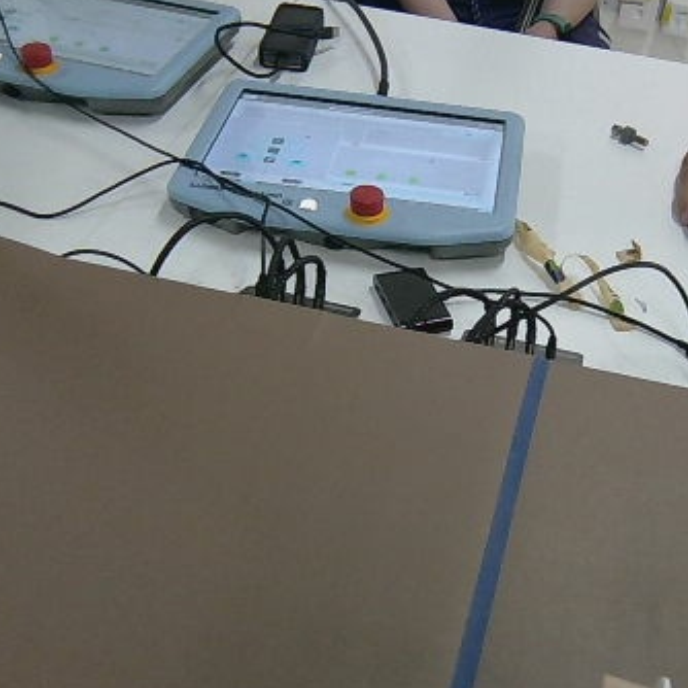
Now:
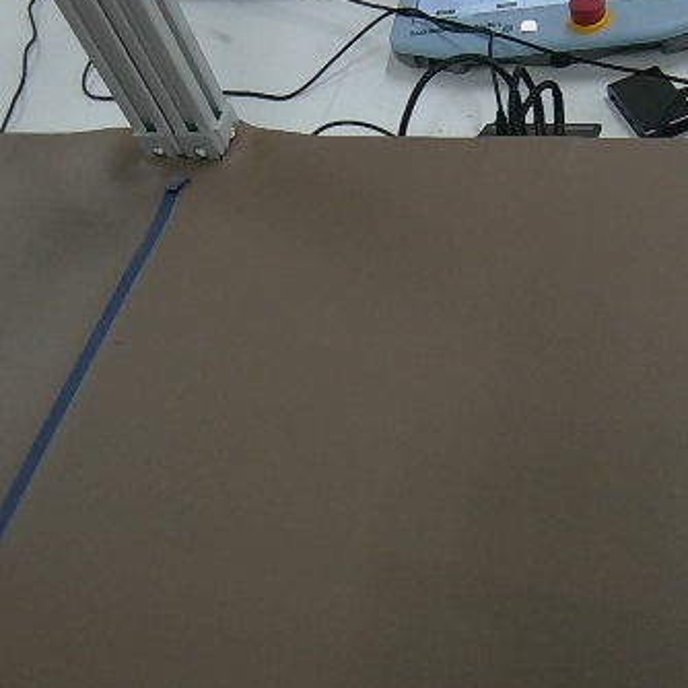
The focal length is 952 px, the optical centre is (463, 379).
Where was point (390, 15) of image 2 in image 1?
[173, 163]
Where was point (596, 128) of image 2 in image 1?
[355, 311]
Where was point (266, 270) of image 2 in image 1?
out of view
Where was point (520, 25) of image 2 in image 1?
[300, 202]
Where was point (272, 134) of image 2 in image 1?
[11, 245]
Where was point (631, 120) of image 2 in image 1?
[390, 311]
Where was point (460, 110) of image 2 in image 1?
[225, 267]
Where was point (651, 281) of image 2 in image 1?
[375, 464]
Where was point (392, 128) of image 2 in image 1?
[145, 267]
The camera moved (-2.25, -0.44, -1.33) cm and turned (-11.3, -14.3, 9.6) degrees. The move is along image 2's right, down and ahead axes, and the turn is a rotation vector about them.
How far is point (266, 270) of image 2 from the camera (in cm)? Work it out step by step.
Same point in image 1: out of view, so can't triangulate
Depth: about 58.3 cm
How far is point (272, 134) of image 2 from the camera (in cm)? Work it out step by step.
Same point in image 1: (11, 245)
Lens distortion: small
With the camera's turn undone = (11, 245) rotated by (11.3, 14.3, -9.6) degrees = (234, 122)
Parallax in x = 234 - 272 = -38 px
Pixels from centre = 234 - 463 = -229 px
Depth = (focal length * move right - pixels from centre * move ahead) / parallax = (952 * (-2.25) - (-229) * (-1.33)) / (-38) = (-2142 - 304.57) / (-38) = -2446.57 / (-38) = 64.4 cm
